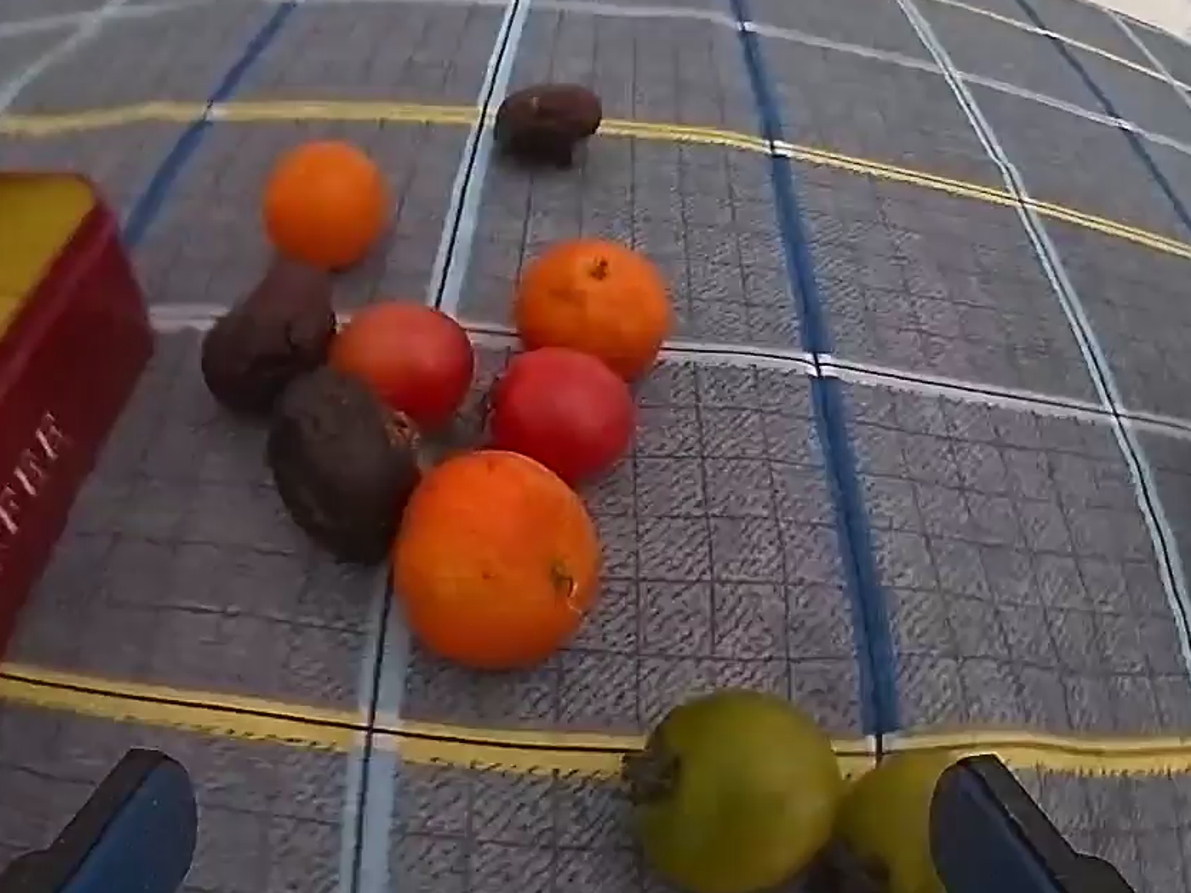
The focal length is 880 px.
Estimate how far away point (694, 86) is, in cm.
32.8
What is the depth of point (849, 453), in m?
0.219
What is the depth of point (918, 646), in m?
0.187
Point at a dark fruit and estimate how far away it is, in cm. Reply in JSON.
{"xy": [273, 336], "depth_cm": 20.5}
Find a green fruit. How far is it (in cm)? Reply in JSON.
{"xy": [735, 787], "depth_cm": 14.3}
